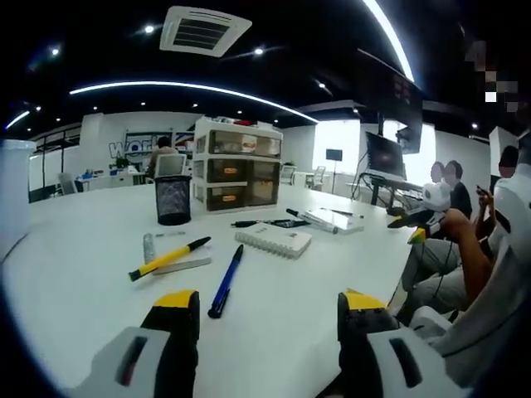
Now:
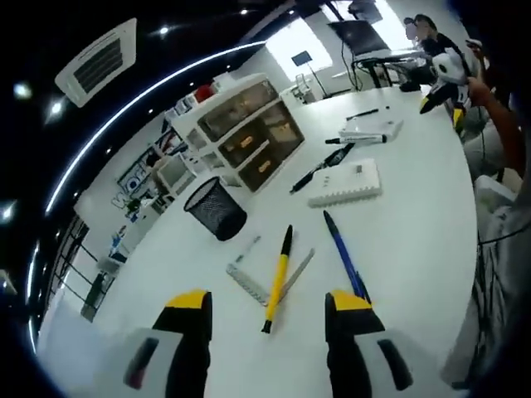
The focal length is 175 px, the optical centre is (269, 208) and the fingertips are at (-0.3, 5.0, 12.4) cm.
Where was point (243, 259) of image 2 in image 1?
[160, 237]
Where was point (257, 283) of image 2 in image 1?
[155, 252]
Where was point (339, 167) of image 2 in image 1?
[280, 228]
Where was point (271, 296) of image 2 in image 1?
[153, 262]
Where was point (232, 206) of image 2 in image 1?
[185, 209]
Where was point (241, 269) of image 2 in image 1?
[153, 240]
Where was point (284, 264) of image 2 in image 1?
[183, 252]
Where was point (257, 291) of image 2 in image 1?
[149, 255]
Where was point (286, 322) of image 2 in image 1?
[151, 287]
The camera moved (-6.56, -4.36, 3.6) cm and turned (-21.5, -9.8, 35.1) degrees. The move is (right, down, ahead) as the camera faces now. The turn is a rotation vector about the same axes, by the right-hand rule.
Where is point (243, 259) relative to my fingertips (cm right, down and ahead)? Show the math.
Same point in image 1: (160, 237)
Lens distortion: too large to triangulate
Estimated depth ≈ 24.9 cm
Right of the camera ≈ -3.8 cm
Down from the camera ≈ 7.5 cm
From the fingertips = (right, down, depth) − fingertips = (-3.8, 7.5, 24.9) − (-0.3, 5.0, 12.4) = (-3.5, 2.5, 12.5) cm
Between the fingers? no
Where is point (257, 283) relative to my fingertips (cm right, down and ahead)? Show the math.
Same point in image 1: (155, 252)
Lens distortion: too large to triangulate
Estimated depth ≈ 20.5 cm
Right of the camera ≈ -1.4 cm
Down from the camera ≈ 9.3 cm
From the fingertips = (right, down, depth) − fingertips = (-1.4, 9.3, 20.5) − (-0.3, 5.0, 12.4) = (-1.1, 4.3, 8.1) cm
Between the fingers? no
